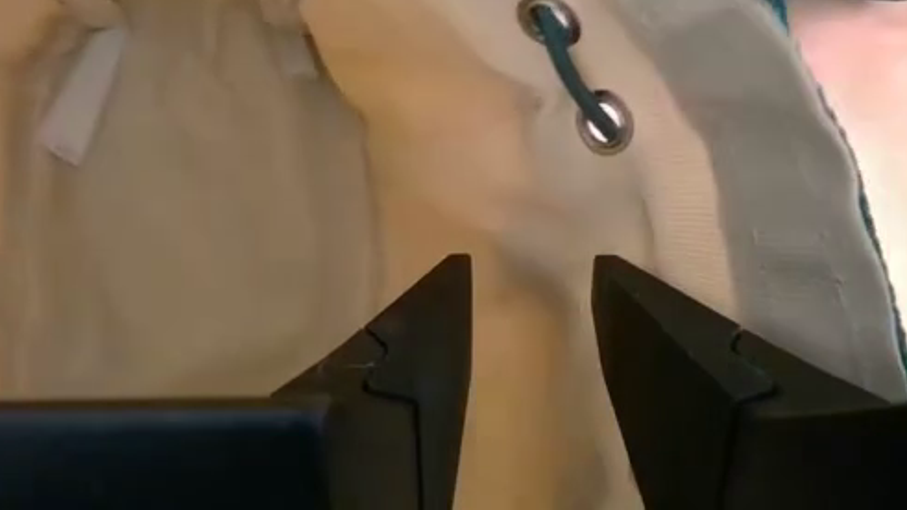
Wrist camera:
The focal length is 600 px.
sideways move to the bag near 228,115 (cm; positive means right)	-9
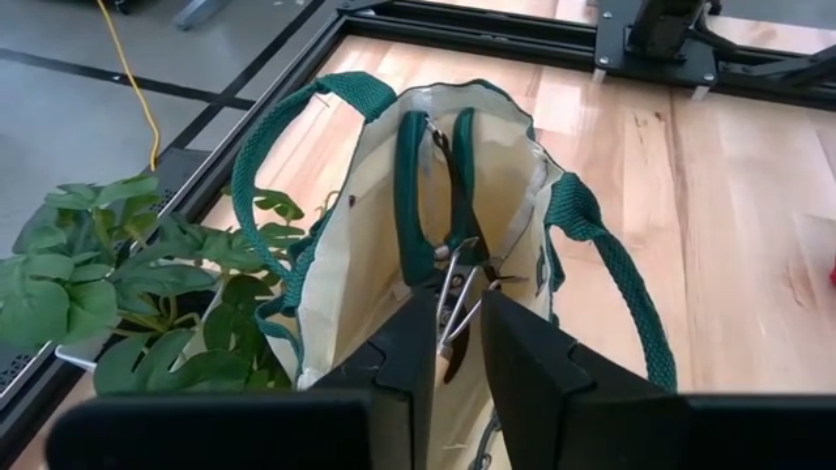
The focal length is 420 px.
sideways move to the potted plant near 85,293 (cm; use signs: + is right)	-15
